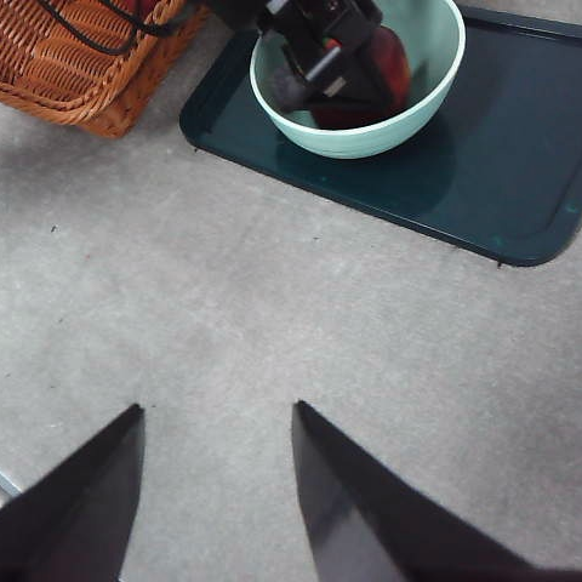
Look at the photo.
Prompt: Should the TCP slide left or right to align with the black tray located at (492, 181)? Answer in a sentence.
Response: To bring the tool in line with the black tray located at (492, 181), nudge it right.

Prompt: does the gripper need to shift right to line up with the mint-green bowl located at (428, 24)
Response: yes

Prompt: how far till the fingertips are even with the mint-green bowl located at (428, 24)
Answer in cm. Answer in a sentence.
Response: Depth-wise, along the approach, the mint-green bowl located at (428, 24) lies in front of the fingers by 25.5 cm.

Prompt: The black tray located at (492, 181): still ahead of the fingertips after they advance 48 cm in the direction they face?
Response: no

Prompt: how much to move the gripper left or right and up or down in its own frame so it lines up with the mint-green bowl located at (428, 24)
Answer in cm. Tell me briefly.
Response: It's 12.5 cm to the right and 10.1 cm up.

